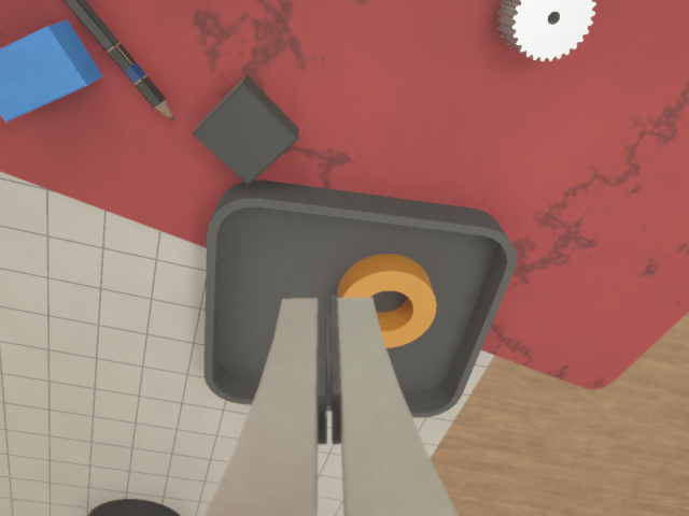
1. What's the length of the vector from the gear at (x=543, y=31) to the block at (x=247, y=130)? I need it in inches.
5.6 in
2. How far into the scene is the block at (x=247, y=130), counting from the camera? I need it in inches.
9.4 in from the camera.
3. Order the gear at (x=543, y=31) and the tray at (x=318, y=263) by distance to the camera: which is closest?
Going with the gear.
4. What's the depth of the surface at (x=630, y=438) in this frame? I need it in inches.
I'd estimate 66.0 in.
5. From this vantage point, how far off is the surface at (x=179, y=245)? I need it in inches.
I'd estimate 11.7 in.
6. How much is the distance from the tray at (x=318, y=263) to the surface at (x=547, y=260)? I need it in inches.
5.7 in or so.
